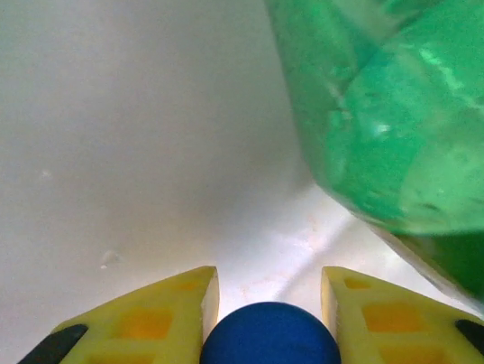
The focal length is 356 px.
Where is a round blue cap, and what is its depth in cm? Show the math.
Location: (270, 338)
Edge pixels: (209, 336), (331, 336)
Span in pixels = 331 - 209 = 122 px
True span: about 2.5 cm
Distance = focal length * true span / span in pixels = 356 * 2.5 / 122 = 7.3 cm
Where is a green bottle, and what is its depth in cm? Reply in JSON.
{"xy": [417, 90], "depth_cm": 8.9}
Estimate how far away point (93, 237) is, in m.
0.091
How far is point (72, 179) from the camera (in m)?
0.084
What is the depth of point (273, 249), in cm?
10.4
